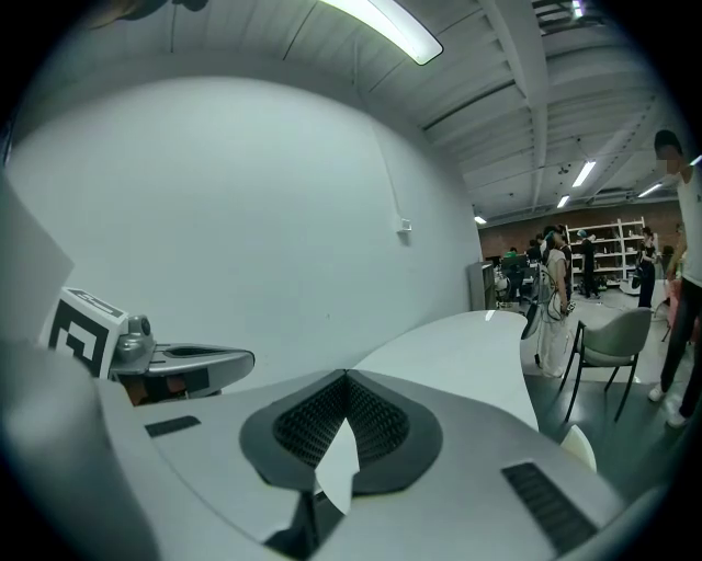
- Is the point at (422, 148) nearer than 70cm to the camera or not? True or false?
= false
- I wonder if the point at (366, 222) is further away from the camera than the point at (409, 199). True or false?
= false
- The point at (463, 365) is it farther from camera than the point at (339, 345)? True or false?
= false
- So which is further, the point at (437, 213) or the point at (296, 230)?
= point at (437, 213)
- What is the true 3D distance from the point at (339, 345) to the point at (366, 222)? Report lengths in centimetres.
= 54.8
